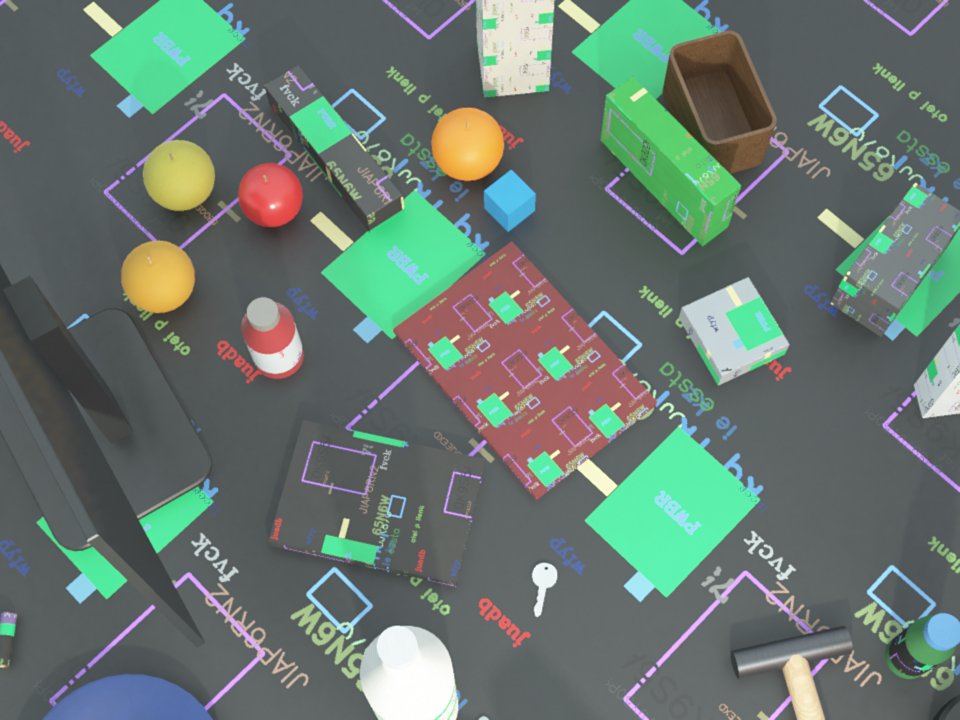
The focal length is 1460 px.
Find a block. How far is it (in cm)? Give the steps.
Position in the image: (509, 200)
Opposite edges: (493, 184), (525, 216)
Span in pixels = √((525 − 493)² + (216 − 184)²) = 45 px
True span ≈ 4.9 cm
Distance = focal length × true span ÷ span in pixels = 1460 × 4.9 ÷ 45 = 159.0 cm
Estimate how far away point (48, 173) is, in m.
1.586
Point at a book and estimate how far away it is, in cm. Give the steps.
Position in the image: (378, 503)
Opposite edges: (286, 481), (470, 522)
Span in pixels = √((470 − 286)² + (522 − 481)²) = 189 px
True span ≈ 18.6 cm
Distance = focal length × true span ÷ span in pixels = 1460 × 18.6 ÷ 189 = 143.7 cm
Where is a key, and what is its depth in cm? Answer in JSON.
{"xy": [543, 583], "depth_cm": 141.0}
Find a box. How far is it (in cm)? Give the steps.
Position in the image: (897, 259)
Opposite edges: (854, 318), (941, 199)
Span in pixels = √((941 − 854)² + (318 − 199)²) = 147 px
True span ≈ 14.8 cm
Distance = focal length × true span ÷ span in pixels = 1460 × 14.8 ÷ 147 = 147.0 cm
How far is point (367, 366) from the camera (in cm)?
149.9
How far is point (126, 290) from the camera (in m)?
1.483
